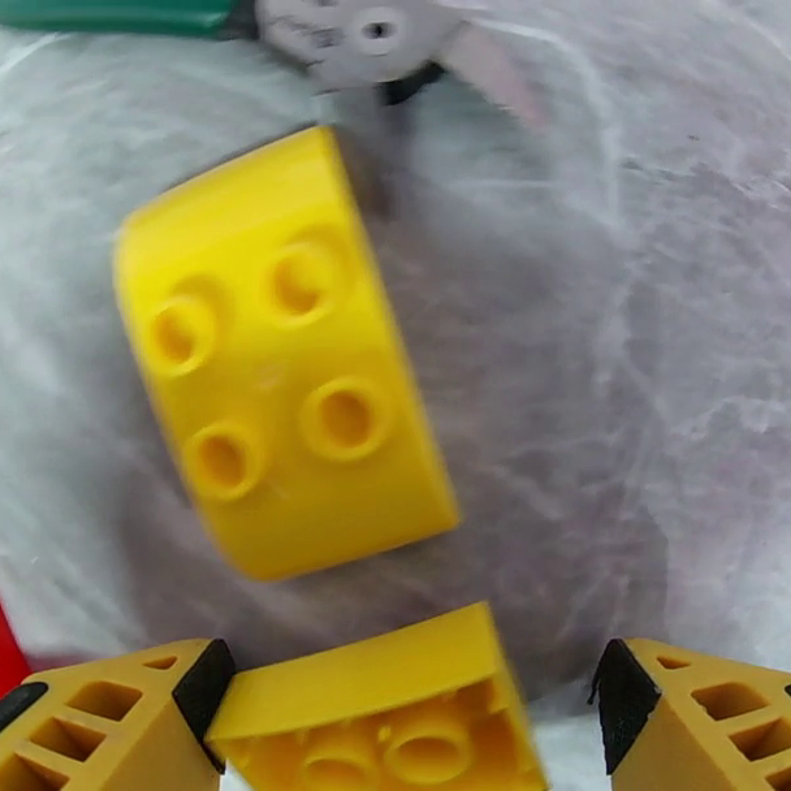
how much sideways and how much vertical for the gripper to target the rounded yellow brick located at (280, 392)
=> Needs 1.7 centimetres left and 5.6 centimetres up to point at the rounded yellow brick located at (280, 392).
